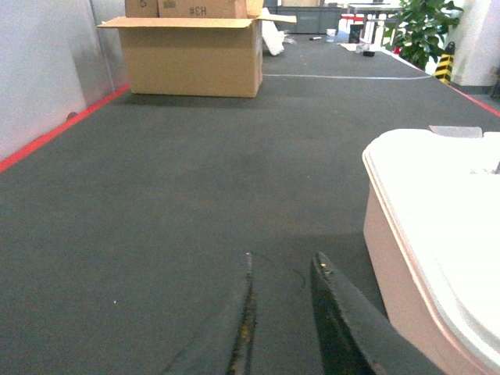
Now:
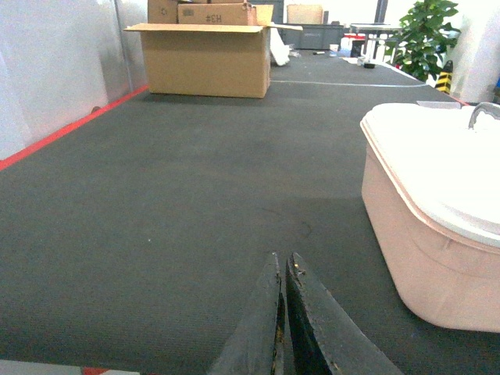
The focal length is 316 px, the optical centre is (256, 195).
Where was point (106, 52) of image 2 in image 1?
[81, 50]
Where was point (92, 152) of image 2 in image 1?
[61, 175]
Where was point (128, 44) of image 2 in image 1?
[106, 38]
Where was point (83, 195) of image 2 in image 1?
[45, 236]
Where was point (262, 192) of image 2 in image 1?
[250, 227]
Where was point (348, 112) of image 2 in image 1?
[346, 114]
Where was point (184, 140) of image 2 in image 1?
[166, 155]
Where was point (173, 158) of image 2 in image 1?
[152, 180]
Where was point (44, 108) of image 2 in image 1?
[7, 122]
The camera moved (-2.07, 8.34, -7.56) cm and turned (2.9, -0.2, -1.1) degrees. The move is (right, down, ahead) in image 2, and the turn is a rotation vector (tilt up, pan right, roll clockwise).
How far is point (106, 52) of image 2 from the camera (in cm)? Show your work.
Same point in image 1: (81, 50)
Lens distortion: small
Without the rotation = (81, 50) rotated by (-2.9, 0.2, 1.1) degrees = (89, 66)
Parallax in x = 89 - 106 = -17 px
Pixels from centre = 89 - 256 = -167 px
Depth = (focal length × move right - pixels from centre × move ahead) / parallax = (316 × (-2.07) - (-167) × (-7.56)) / (-17) = (-654.12 - 1262.52) / (-17) = -1916.64 / (-17) = 112.7 cm
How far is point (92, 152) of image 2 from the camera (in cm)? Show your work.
Same point in image 1: (61, 175)
Lens distortion: small
Without the rotation = (61, 175) rotated by (-2.9, 0.2, 1.1) degrees = (63, 187)
Parallax in y = 187 - 152 = 35 px
Pixels from centre = 187 - 195 = -8 px
Depth = (focal length × move down - pixels from centre × move ahead) / parallax = (316 × 8.34 - (-8) × (-7.56)) / 35 = (2635.44 - 60.48) / 35 = 2574.96 / 35 = 73.6 cm
